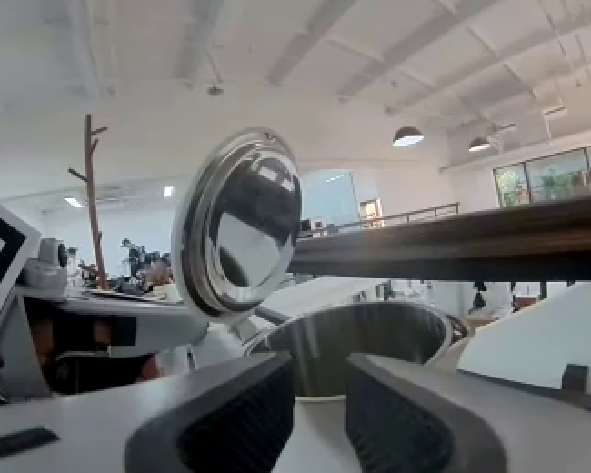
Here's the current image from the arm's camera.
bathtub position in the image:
bathtub not visible
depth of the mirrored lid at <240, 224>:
0.16 m
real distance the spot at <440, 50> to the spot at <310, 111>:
2.49 m
